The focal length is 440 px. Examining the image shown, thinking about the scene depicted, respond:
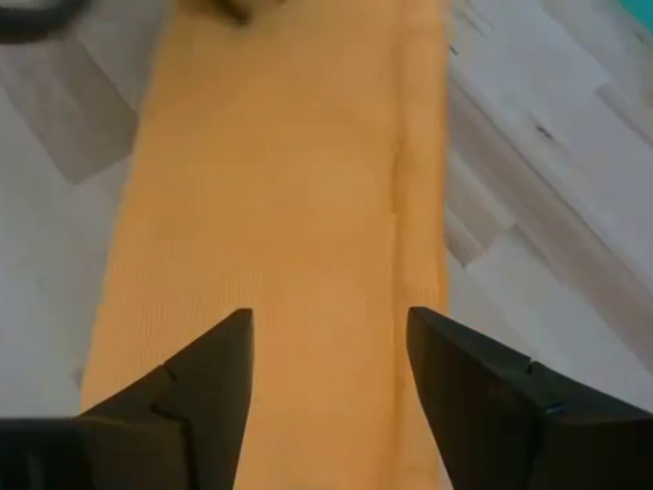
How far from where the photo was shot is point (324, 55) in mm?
253

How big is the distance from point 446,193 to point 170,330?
6.22 inches

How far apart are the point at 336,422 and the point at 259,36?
0.207m

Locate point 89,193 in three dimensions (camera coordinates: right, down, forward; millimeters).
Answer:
(-112, -24, 198)

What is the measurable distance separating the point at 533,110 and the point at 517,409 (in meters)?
0.257

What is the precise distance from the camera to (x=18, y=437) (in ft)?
0.108

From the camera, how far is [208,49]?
0.237m

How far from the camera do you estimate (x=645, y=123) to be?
297 millimetres

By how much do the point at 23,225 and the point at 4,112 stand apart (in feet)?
0.200

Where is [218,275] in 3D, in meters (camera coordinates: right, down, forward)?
(-0.050, 0.014, 0.199)

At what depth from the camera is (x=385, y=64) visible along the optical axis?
260 mm

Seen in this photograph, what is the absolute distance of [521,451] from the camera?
0.065 m

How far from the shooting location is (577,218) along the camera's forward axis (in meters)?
0.260

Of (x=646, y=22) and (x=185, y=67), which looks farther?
(x=646, y=22)

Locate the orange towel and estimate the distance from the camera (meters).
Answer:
(275, 232), 0.212 meters

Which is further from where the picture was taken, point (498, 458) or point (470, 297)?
point (470, 297)

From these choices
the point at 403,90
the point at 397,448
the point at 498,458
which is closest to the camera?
the point at 498,458

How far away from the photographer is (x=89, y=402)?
170 mm
